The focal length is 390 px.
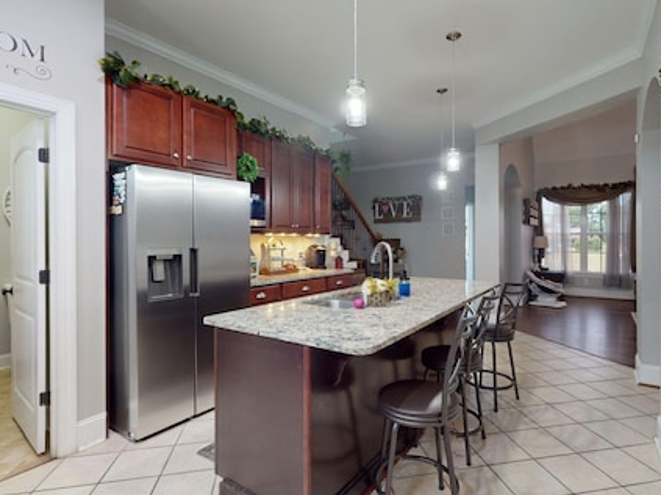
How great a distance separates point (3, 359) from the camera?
13.7 ft

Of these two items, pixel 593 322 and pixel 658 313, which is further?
pixel 593 322

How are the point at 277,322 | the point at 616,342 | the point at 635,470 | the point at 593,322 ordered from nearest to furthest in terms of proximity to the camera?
the point at 277,322 < the point at 635,470 < the point at 616,342 < the point at 593,322

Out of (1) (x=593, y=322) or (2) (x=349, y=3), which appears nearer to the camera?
(2) (x=349, y=3)

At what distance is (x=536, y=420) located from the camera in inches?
108

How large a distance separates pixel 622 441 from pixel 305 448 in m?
2.18

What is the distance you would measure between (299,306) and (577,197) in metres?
8.27

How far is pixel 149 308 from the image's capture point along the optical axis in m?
2.71

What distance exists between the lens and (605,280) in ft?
26.8

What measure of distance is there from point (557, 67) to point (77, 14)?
3.91 meters

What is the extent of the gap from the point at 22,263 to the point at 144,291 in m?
0.82

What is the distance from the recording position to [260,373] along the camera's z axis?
1.79 m

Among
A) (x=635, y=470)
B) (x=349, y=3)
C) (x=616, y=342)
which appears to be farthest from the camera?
(x=616, y=342)

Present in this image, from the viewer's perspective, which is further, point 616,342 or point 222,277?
point 616,342

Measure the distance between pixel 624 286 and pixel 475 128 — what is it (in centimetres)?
545

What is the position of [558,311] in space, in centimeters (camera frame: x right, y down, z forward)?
(413, 115, 684)

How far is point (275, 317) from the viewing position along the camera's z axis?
1.90 meters

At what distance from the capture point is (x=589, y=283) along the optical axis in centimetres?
842

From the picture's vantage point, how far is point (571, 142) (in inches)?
302

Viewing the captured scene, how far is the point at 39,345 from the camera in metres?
2.50

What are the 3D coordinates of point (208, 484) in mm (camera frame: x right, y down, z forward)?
(-629, 1246, 2149)

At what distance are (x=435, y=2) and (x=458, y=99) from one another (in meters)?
1.96

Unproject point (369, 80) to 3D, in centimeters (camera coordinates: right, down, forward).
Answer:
(42, -172, 397)
